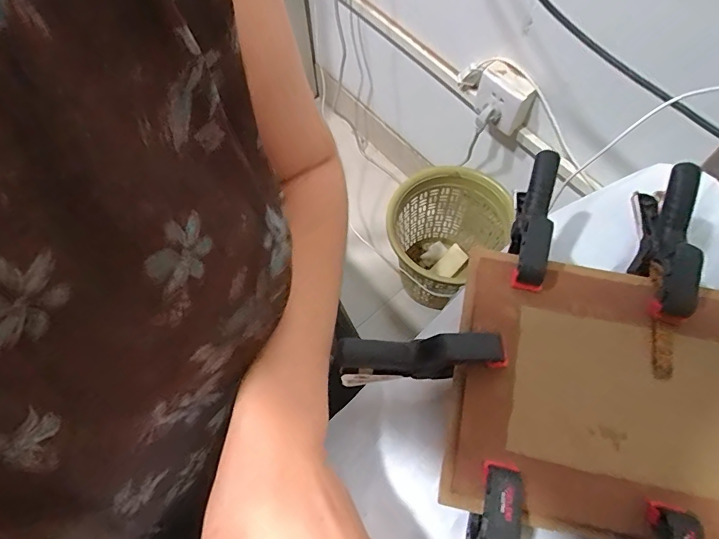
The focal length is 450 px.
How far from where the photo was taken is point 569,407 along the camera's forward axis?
280 mm

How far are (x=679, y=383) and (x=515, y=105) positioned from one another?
0.569 metres

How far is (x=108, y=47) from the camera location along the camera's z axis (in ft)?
0.511

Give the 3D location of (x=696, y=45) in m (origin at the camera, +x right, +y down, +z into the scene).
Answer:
(0.337, -0.224, 0.446)

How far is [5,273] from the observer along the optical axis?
0.480 ft

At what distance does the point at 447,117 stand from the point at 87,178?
92.9cm

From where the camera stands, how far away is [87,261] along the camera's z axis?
16.9cm

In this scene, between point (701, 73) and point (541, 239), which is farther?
point (701, 73)

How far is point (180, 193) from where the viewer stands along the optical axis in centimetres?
19.3

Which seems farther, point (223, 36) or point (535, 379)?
point (535, 379)

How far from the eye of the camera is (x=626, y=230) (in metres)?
0.367

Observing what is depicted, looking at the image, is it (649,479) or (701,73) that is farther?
(701,73)

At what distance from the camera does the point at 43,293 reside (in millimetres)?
159

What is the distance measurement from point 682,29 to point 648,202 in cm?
23.5

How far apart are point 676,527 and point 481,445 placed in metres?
0.107

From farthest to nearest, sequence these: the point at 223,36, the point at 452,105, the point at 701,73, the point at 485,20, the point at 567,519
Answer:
the point at 452,105 → the point at 485,20 → the point at 701,73 → the point at 567,519 → the point at 223,36

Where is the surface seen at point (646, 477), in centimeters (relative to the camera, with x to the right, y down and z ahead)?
(17.1, 12.4, 26.6)

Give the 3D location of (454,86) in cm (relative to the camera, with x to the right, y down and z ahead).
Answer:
(18.4, -35.4, 86.9)

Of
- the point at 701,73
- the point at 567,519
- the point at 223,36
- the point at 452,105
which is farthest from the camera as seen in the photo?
the point at 452,105

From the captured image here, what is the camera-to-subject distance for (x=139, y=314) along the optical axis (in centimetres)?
19.5

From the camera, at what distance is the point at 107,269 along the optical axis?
0.176 metres

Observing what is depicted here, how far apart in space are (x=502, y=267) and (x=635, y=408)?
0.121m

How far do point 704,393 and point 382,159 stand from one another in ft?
3.610
